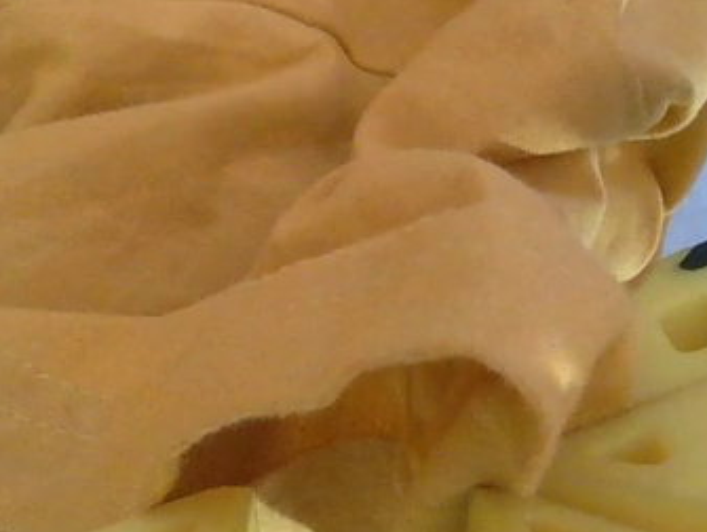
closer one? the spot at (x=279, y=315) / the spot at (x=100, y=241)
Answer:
spot at (x=279, y=315)
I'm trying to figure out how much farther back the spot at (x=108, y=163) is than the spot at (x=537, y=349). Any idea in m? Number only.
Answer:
0.057
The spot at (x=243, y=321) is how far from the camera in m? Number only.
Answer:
0.095
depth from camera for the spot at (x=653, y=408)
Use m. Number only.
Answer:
0.087
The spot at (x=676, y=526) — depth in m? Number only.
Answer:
0.077
